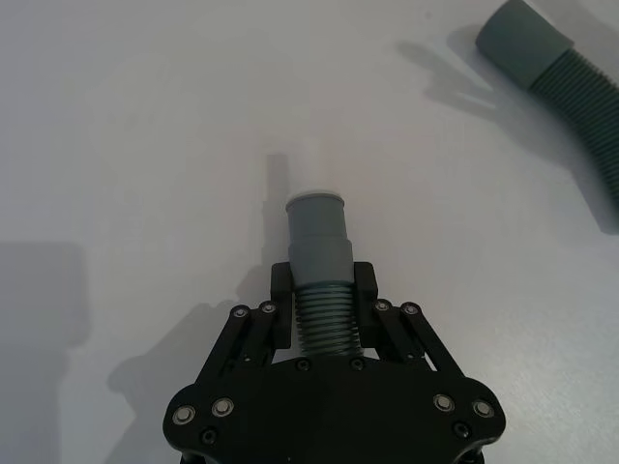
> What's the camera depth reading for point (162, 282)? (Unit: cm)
16.6 centimetres or so.
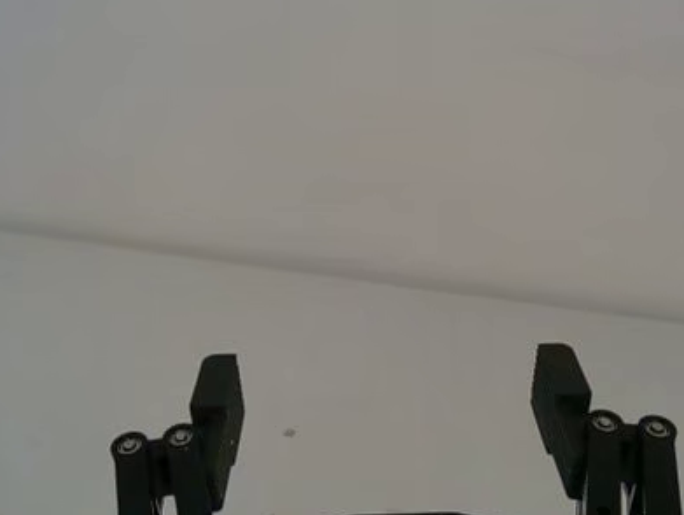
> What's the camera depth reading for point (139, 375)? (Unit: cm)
40.2 centimetres or so.
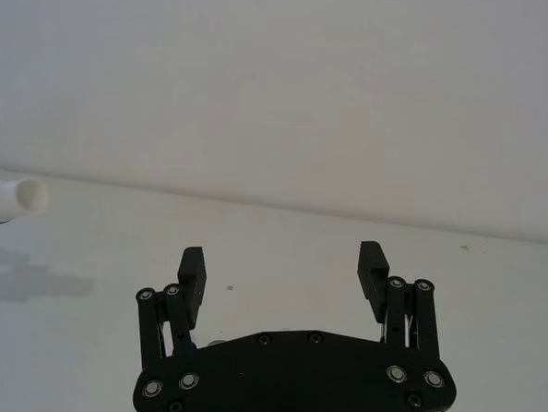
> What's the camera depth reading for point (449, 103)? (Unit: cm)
41.9 centimetres or so.
